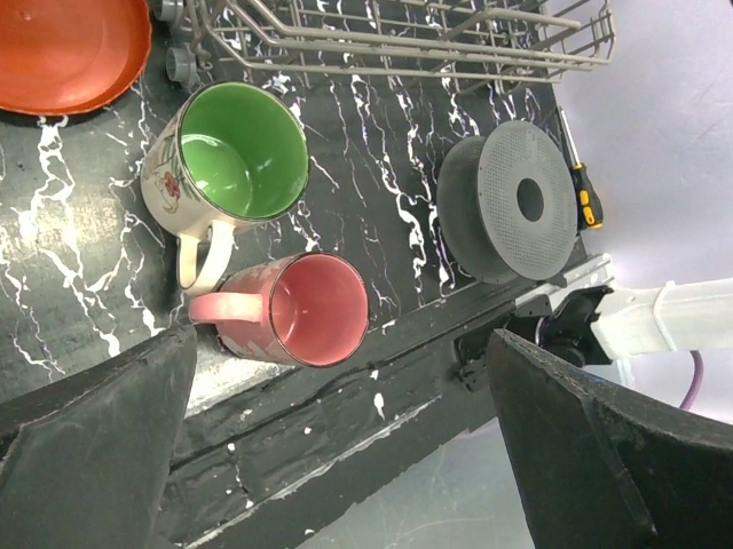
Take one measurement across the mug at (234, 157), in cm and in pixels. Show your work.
Physical size ≈ 13.5 cm
Opposite edges: (166, 229), (285, 106)
Apparent size = sqrt((285 - 166)^2 + (229 - 106)^2) = 171 px
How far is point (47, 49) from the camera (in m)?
0.378
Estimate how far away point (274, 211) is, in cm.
37.7
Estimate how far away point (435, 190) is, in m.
0.610
